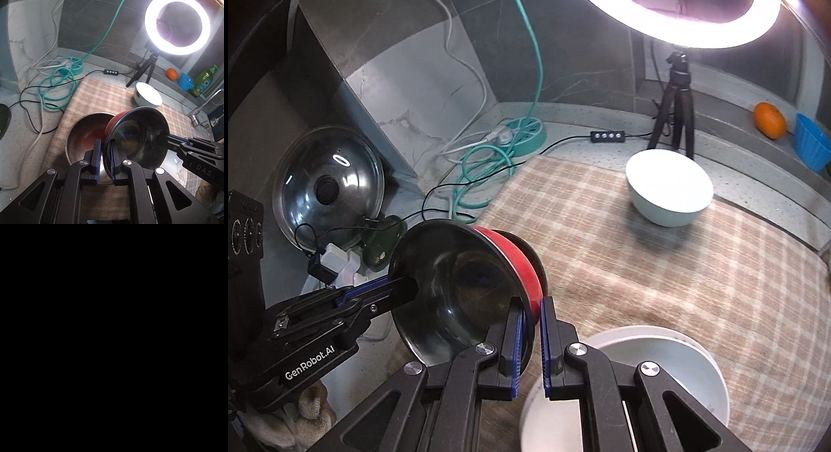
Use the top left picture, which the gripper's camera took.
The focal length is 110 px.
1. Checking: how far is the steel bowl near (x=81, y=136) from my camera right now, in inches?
roughly 8.3 in
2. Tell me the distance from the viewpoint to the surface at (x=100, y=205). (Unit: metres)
roughly 0.171 m
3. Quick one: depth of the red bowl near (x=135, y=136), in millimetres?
roughly 171 mm
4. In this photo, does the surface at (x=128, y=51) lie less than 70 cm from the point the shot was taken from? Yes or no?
yes
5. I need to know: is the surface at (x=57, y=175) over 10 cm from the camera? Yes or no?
no
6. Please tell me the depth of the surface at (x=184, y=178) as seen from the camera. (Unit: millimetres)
roughly 239 mm
